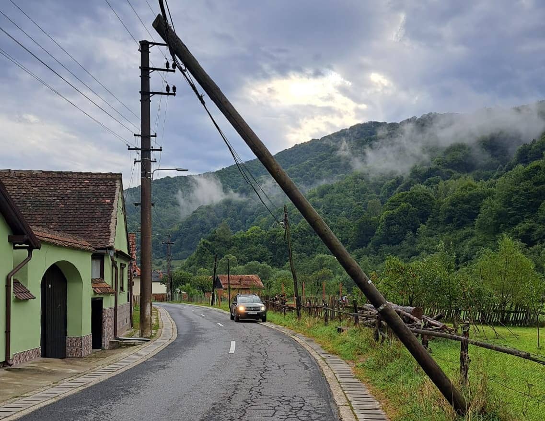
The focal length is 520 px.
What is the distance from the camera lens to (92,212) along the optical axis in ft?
63.0

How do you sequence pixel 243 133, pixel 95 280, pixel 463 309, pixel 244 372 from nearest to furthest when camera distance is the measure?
pixel 243 133 < pixel 244 372 < pixel 95 280 < pixel 463 309

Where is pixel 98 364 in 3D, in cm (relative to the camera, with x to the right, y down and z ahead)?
(-439, 389, 1328)

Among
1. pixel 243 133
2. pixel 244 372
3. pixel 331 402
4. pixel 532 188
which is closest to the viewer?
pixel 243 133

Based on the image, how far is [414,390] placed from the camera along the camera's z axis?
806cm

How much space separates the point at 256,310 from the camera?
30.8 meters

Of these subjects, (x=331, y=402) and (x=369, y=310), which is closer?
(x=331, y=402)

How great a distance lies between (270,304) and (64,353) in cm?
2752

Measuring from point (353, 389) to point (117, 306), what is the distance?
1272 centimetres

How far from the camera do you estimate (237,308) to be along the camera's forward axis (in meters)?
30.9

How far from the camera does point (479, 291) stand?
2339 centimetres

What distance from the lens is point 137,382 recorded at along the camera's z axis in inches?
401

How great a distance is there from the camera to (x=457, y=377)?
291 inches

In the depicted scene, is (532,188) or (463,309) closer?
(463,309)

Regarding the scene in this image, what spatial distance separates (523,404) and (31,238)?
1041 cm

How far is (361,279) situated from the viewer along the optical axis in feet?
21.2

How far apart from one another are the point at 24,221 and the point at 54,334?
4.70 meters

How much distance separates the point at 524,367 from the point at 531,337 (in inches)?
514

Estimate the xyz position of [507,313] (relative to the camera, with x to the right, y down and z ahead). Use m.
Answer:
(14.10, 6.19, 31.50)

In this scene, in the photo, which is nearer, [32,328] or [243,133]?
[243,133]

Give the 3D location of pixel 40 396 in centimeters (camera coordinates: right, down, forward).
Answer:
(-394, 315, 892)

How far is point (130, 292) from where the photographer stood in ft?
91.0

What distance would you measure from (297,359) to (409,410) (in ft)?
22.1
